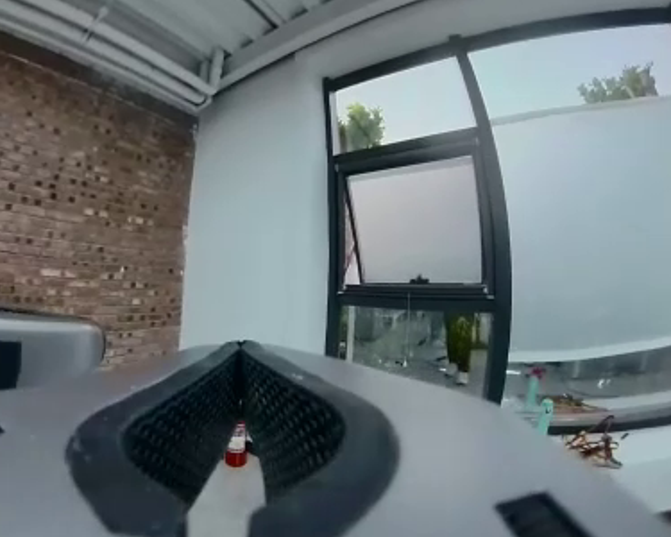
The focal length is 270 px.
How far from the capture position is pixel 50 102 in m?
0.795

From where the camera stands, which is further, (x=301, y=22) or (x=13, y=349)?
(x=301, y=22)

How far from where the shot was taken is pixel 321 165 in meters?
1.587

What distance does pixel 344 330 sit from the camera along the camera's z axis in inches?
71.54

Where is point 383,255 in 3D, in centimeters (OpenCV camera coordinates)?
(32.2, -8.5, 188.4)

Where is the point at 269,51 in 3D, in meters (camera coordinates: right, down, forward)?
(-0.355, -1.454, 1.426)

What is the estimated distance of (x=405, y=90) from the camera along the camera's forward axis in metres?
1.565

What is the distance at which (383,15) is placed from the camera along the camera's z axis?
1.229m

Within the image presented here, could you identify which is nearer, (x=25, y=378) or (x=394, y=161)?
(x=25, y=378)

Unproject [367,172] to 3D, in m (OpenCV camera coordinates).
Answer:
(0.225, -0.596, 1.706)

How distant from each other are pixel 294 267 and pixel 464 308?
2.948 feet

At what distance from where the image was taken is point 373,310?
178.2 cm

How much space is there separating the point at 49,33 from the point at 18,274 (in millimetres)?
1461

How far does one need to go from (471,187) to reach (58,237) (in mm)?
2406

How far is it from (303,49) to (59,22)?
5.077ft

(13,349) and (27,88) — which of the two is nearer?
(13,349)

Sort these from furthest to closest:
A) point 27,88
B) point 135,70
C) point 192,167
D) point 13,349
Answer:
point 192,167 > point 135,70 > point 27,88 > point 13,349

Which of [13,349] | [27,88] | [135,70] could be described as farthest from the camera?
[135,70]

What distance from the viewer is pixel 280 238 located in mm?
1526

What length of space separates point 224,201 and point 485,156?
62.89 inches

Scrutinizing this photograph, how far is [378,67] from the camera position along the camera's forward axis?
1574 millimetres

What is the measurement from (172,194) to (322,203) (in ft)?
3.762

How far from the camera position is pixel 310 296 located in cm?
147.5
